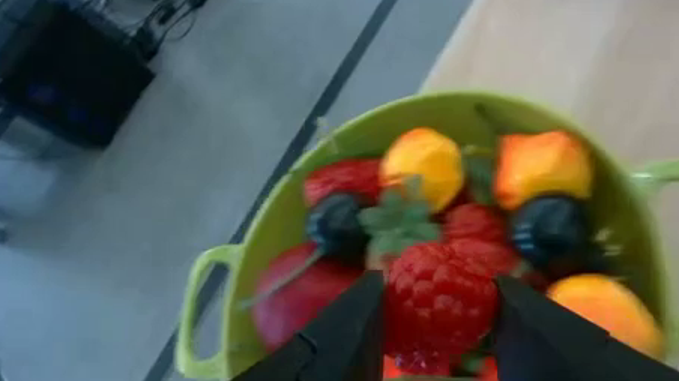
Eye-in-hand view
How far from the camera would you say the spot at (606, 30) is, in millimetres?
237 millimetres.
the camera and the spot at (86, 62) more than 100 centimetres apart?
Yes.
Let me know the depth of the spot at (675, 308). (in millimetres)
113 millimetres.
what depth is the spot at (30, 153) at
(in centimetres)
291.7 centimetres.
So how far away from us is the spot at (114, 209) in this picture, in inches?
90.1 inches.
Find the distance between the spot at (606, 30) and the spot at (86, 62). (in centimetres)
253.3 centimetres.
